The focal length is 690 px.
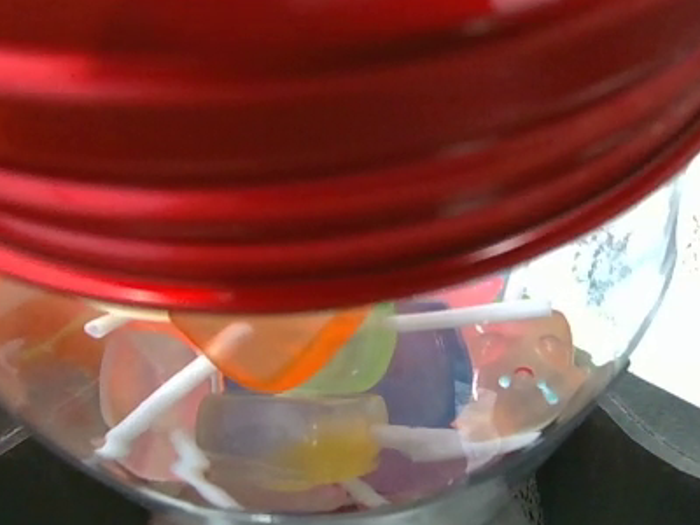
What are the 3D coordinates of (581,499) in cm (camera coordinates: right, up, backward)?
(3.6, -3.7, -10.5)

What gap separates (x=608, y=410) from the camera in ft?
0.303

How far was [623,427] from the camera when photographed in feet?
0.281

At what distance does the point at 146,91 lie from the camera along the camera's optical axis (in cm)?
4.2

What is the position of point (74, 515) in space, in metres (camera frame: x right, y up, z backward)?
(-0.038, -0.034, -0.096)

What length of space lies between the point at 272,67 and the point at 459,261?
0.021m

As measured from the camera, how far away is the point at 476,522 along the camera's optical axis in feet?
0.413

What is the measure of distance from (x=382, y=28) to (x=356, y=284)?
0.019 meters

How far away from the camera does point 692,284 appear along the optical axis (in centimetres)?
15.8

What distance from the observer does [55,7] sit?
0.041 m

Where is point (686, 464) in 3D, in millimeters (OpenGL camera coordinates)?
(35, -21, -69)

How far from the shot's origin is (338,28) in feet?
0.135

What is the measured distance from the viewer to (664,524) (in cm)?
7.4

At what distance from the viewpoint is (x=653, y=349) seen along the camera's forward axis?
0.150m

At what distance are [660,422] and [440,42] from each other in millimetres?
63
